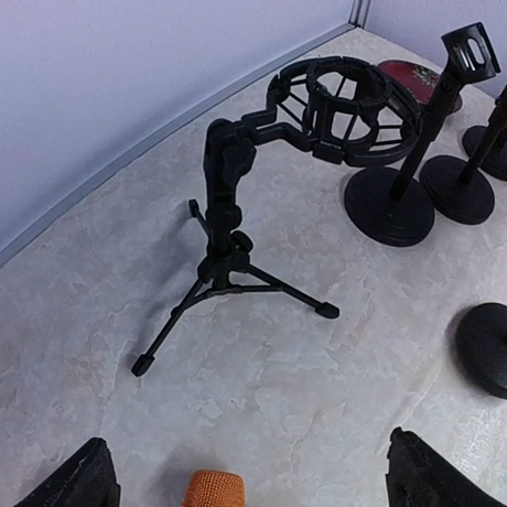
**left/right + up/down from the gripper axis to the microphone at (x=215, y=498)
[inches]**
Left: 0.9 inches / down: 6.4 inches

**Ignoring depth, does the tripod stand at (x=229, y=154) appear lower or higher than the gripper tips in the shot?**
Higher

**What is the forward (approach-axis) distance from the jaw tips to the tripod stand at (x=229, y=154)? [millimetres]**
About 144 millimetres

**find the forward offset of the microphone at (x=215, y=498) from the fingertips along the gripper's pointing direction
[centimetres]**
About 7.9 centimetres

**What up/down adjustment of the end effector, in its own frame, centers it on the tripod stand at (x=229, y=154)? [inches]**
Up: 2.0 inches

